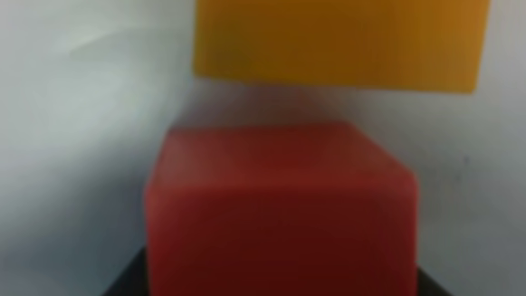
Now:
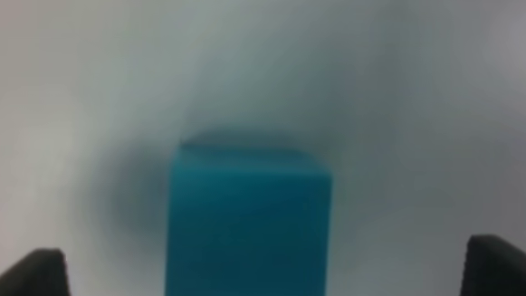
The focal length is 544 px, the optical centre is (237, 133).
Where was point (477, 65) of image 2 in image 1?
out of view
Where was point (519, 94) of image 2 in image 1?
out of view
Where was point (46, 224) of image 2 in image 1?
out of view
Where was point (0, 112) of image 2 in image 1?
out of view
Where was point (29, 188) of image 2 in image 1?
out of view
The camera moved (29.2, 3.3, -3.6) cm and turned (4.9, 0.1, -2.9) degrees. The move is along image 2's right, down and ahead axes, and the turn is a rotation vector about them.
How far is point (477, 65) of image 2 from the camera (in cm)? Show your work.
Same point in image 1: out of view, so can't triangulate
Depth by eye: about 14.8 cm
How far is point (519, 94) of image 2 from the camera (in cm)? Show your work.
Same point in image 1: out of view, so can't triangulate
Depth by eye: about 14.9 cm
